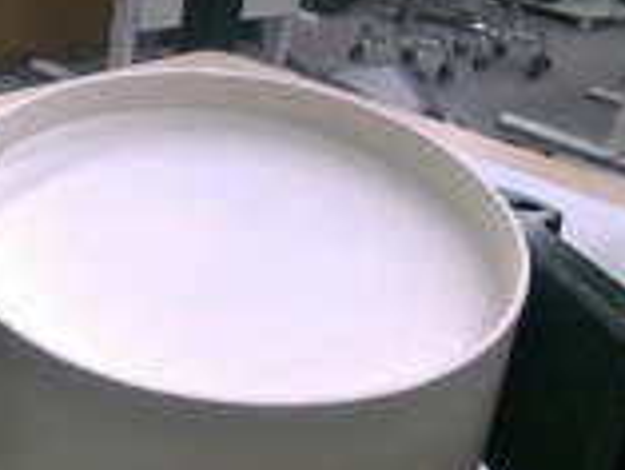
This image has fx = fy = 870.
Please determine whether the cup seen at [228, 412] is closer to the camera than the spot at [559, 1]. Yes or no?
Yes

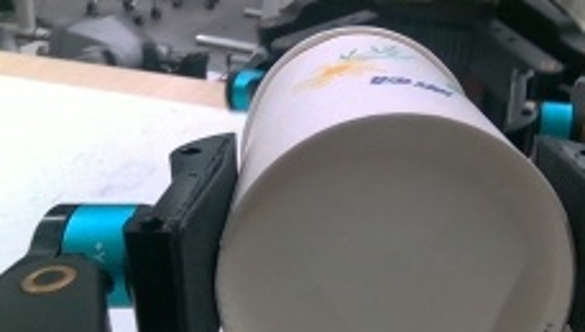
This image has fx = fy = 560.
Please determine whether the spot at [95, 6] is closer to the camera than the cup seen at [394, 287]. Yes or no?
No

